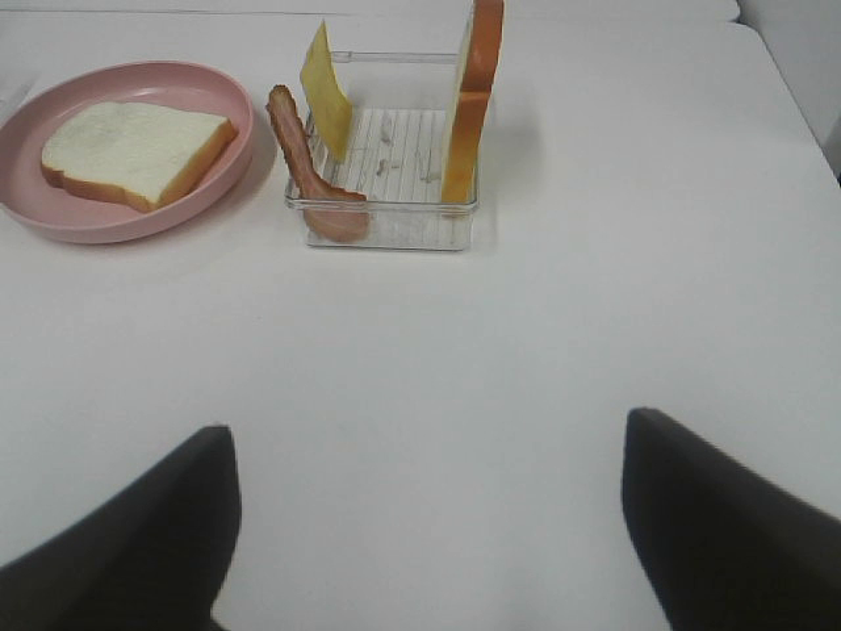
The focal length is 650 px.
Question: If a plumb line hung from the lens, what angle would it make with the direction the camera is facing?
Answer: roughly 38°

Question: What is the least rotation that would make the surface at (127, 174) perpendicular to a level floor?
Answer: roughly 88°

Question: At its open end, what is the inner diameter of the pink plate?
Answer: roughly 195 millimetres

